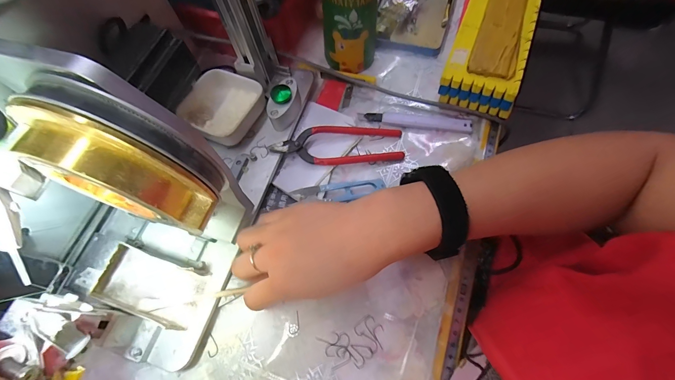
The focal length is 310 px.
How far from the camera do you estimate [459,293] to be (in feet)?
0.954

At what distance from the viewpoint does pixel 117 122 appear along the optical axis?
0.498 ft

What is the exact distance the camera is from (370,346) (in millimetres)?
277

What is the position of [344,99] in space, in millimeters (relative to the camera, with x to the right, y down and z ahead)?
(9, -116, 397)

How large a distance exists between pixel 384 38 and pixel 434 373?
0.398m

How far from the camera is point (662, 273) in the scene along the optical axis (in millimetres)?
169

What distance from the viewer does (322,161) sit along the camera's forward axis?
1.122 ft

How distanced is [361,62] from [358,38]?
3.5 centimetres

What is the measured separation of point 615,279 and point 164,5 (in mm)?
485

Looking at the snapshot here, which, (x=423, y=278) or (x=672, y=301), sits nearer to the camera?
(x=672, y=301)

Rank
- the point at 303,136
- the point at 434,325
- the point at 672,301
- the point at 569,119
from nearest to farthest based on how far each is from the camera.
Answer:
the point at 672,301 → the point at 434,325 → the point at 303,136 → the point at 569,119

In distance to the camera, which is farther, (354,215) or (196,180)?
(354,215)

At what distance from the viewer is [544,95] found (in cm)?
114.7

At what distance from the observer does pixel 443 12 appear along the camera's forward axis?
441mm

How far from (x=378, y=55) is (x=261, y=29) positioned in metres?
0.162

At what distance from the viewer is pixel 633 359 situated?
0.537 ft

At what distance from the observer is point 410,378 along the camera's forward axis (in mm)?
264

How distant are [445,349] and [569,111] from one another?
3.817 ft

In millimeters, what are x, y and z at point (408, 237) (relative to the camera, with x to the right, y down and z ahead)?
(49, 33, 214)

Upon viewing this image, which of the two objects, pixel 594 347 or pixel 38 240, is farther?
pixel 38 240

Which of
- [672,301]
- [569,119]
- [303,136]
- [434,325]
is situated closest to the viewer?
[672,301]

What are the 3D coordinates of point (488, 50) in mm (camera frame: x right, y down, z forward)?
(164, -151, 336)

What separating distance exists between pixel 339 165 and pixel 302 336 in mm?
179
